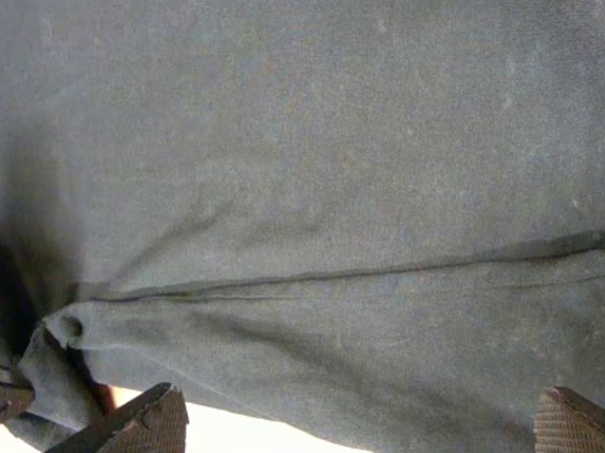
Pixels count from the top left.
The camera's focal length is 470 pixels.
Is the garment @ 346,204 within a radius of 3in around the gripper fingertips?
No.
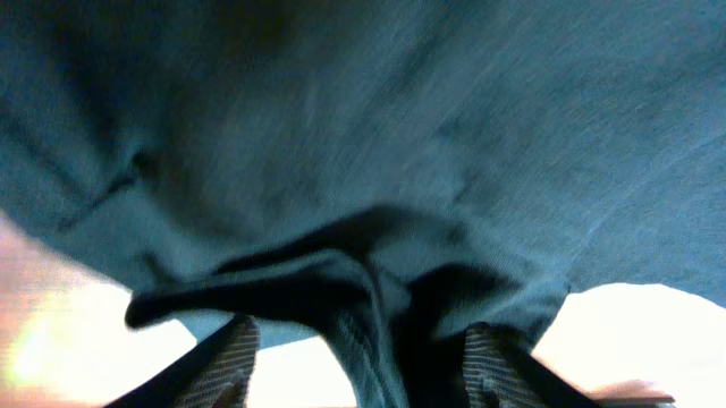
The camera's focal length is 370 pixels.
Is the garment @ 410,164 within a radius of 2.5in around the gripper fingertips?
Yes.
